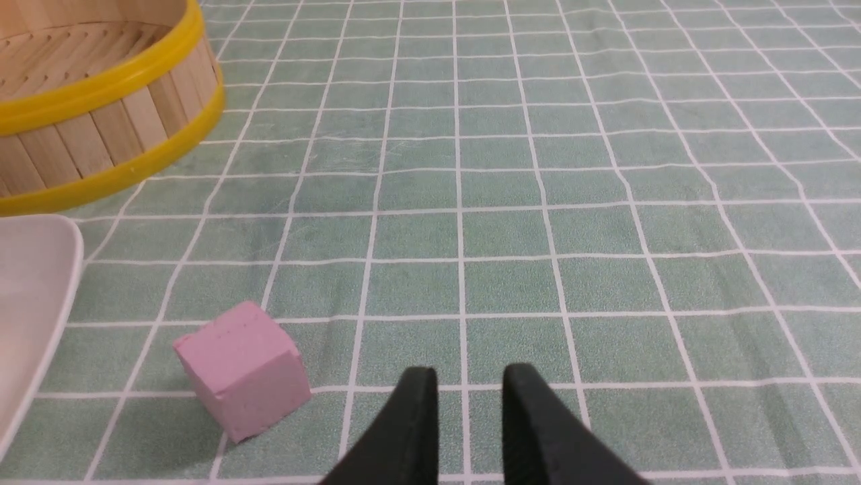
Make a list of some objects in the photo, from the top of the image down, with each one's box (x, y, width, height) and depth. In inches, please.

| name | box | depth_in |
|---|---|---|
| yellow wooden basket | [0, 0, 224, 216] | 13.2 |
| white bowl | [0, 214, 83, 247] | 11.9 |
| pink cube | [173, 301, 138, 142] | 8.8 |

